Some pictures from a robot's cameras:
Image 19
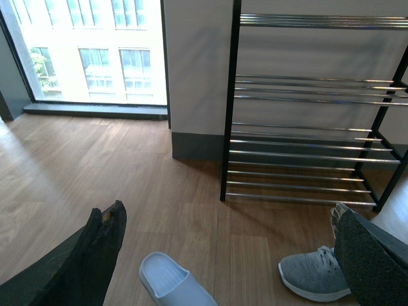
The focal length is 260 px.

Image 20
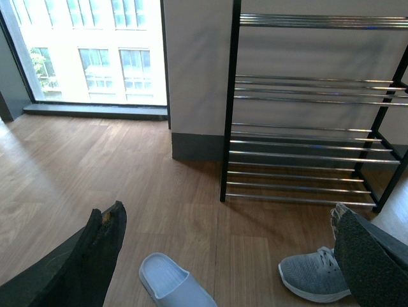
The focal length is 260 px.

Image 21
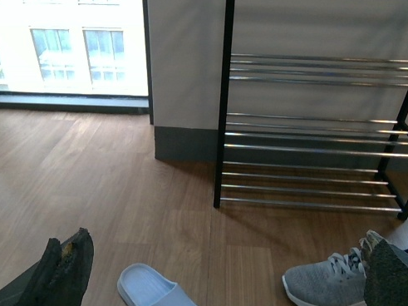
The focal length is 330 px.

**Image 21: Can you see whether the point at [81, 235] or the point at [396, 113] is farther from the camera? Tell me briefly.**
It's the point at [396, 113].

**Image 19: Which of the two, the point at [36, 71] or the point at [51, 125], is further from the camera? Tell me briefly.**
The point at [36, 71] is the farther one.

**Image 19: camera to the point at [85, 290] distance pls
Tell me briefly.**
Depth: 0.07 metres.

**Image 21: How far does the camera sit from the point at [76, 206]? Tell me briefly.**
Its depth is about 0.88 metres.

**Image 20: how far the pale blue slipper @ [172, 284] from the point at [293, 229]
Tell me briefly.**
Looks like 0.37 metres.

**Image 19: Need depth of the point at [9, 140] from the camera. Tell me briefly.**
Looks like 1.20 metres.

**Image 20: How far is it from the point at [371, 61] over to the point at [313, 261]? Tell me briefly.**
Looks like 0.58 metres.

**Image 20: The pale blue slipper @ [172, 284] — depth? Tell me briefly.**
The pale blue slipper @ [172, 284] sits about 0.57 metres away.

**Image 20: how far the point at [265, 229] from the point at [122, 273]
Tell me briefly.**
Roughly 0.40 metres in a straight line.

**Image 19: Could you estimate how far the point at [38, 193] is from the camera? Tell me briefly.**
Somewhere near 0.86 metres.

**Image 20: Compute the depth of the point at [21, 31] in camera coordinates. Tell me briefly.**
Roughly 1.43 metres from the viewpoint.

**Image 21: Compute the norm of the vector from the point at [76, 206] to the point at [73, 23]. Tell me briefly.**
It comes to 1.01 metres.

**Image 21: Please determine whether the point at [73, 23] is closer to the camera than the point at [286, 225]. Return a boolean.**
False

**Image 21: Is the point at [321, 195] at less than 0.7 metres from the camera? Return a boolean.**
False

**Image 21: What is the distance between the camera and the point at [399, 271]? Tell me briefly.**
0.08 metres from the camera.

